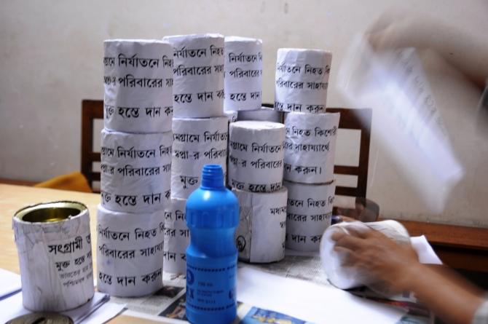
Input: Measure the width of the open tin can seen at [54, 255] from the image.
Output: That'd be about 0.093 m.
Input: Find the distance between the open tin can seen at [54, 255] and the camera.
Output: The camera is 0.899 m from the open tin can seen at [54, 255].
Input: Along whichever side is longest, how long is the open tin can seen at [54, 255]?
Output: It measures roughly 0.140 m.
